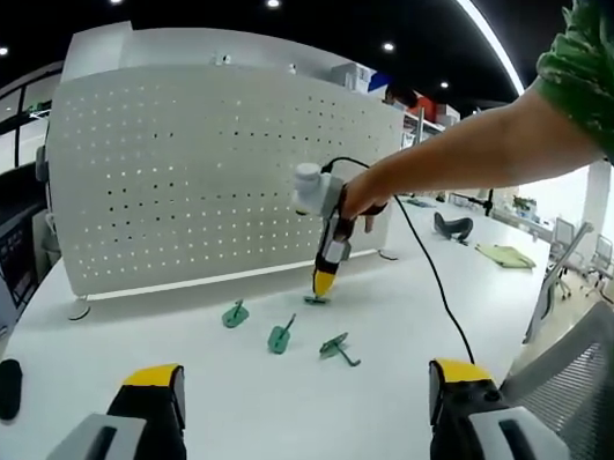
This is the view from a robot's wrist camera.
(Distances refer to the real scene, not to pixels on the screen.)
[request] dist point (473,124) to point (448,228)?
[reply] Approximately 0.712 m
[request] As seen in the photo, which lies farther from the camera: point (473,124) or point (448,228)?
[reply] Point (448,228)
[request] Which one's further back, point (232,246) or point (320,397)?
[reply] Point (232,246)
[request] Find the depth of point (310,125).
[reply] Approximately 0.419 m
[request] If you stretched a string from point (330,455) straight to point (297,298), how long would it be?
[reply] Approximately 0.263 m
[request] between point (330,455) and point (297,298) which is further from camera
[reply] Point (297,298)
